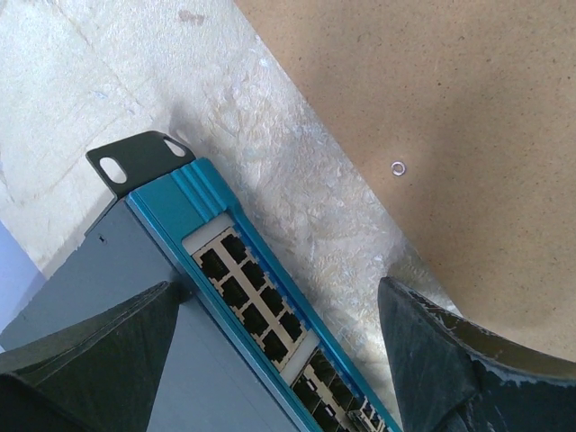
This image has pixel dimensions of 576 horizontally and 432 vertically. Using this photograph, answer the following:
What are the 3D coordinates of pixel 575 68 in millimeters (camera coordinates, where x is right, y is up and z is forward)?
(71, 36, 93)

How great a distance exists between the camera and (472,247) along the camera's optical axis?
12.6 centimetres

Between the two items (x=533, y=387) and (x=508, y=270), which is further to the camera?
(x=508, y=270)

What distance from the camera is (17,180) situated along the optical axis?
0.905 feet

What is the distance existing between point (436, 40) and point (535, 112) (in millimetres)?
33

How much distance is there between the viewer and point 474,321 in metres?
0.137

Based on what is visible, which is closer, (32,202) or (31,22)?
(31,22)

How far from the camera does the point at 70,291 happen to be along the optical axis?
202mm

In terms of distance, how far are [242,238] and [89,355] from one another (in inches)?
3.69

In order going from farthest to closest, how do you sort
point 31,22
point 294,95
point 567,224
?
point 31,22 > point 294,95 > point 567,224

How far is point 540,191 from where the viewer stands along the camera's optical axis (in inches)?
4.26

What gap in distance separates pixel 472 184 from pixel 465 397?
6.7 centimetres

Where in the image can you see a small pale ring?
(399, 167)

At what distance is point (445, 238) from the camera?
0.129 meters

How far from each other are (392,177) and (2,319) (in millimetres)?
371

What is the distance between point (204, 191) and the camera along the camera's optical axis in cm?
16.2

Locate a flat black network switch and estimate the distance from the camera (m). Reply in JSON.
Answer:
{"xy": [245, 280], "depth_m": 0.161}

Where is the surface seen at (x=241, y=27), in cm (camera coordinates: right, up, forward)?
(-1.6, 6.6, 13.5)

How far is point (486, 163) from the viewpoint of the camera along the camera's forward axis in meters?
0.113
